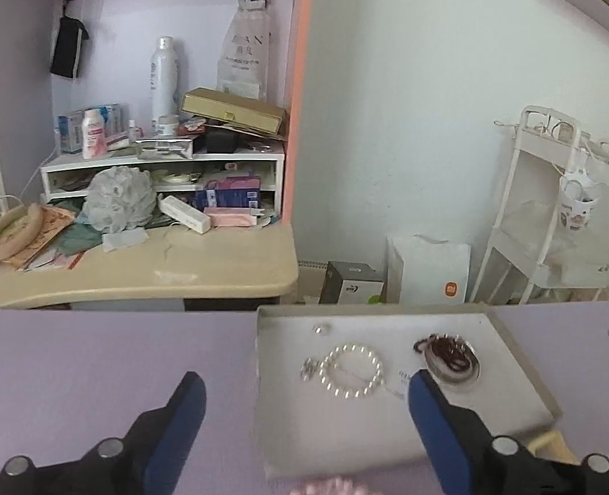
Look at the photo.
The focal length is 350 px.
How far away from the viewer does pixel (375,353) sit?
0.354 m
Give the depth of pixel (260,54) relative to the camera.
0.648 m
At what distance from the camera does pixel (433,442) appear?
0.081 m
